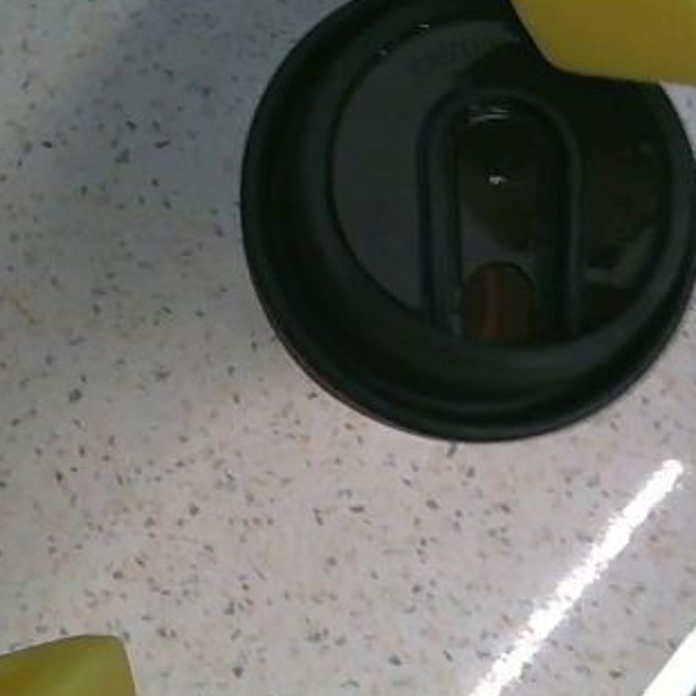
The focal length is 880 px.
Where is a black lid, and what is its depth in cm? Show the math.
Position in the image: (477, 216)
Opposite edges: (269, 83), (656, 352)
Size in pixels = sqrt((656 - 269)^2 + (352 - 83)^2) = 471 px
Real size ≈ 8.0 cm
Depth = focal length * real size / size in pixels = 880 * 8.0 / 471 = 14.9 cm
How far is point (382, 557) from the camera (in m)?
0.259
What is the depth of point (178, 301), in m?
0.255
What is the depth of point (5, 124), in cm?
25.0
